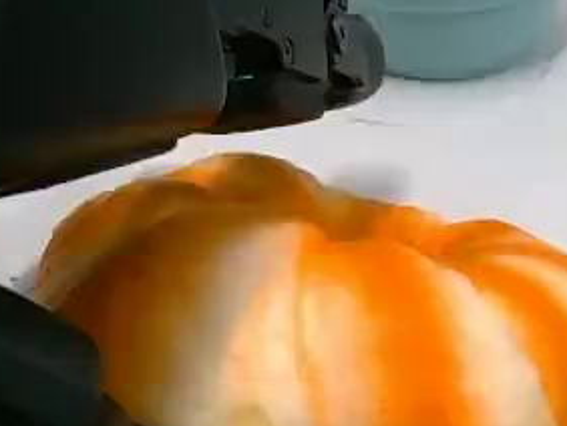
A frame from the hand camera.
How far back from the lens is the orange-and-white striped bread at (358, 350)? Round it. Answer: ~12 cm
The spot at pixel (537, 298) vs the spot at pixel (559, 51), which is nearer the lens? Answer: The spot at pixel (537, 298)
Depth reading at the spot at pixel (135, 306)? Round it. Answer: ~12 cm
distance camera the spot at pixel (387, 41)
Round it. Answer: ~26 cm
